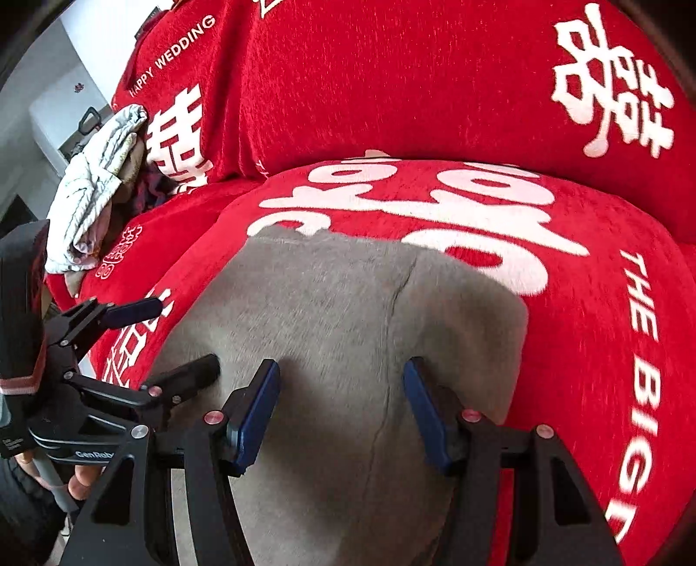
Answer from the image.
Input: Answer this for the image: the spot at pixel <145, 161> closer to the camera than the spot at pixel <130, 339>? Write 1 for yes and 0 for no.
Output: 0
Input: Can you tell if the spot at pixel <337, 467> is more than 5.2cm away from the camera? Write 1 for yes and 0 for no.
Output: 1
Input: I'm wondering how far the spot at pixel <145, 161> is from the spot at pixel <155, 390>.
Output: 82.4cm
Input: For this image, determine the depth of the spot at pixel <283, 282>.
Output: 16.7cm
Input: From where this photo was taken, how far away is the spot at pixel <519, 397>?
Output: 11.1cm
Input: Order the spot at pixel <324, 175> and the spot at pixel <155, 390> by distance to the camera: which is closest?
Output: the spot at pixel <155, 390>
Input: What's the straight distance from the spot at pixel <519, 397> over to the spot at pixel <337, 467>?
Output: 9.8cm
